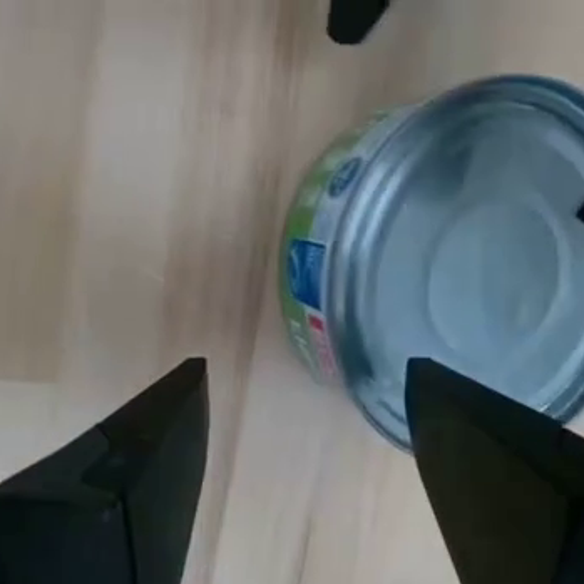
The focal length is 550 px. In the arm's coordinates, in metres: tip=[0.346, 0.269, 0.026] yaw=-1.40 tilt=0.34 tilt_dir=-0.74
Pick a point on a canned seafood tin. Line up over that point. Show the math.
Canned seafood tin: pixel (447, 266)
Spot straight below the gripper: (262, 356)
Error right in the image ≈ 0.032 m
Error up in the image ≈ 0.025 m
Image right, in the arm's axes = (cos(yaw), sin(yaw)) = (cos(-1.40), sin(-1.40)) = (0.170, -0.985)
Image up, in the arm's axes = (-sin(yaw), cos(yaw)) = (0.985, 0.170)
Move = error right × image right + error up × image up = 0.032 × (0.170, -0.985) + 0.025 × (0.985, 0.170) = (0.030, -0.027) m
New position = tip + move = (0.346, 0.269) + (0.030, -0.027) = (0.376, 0.242) m
Distance to move = √(0.030² + (-0.027)²) = 0.040 m
Lined up before the move (within 0.02 m)? 0.040 ≥ 0.02, so no
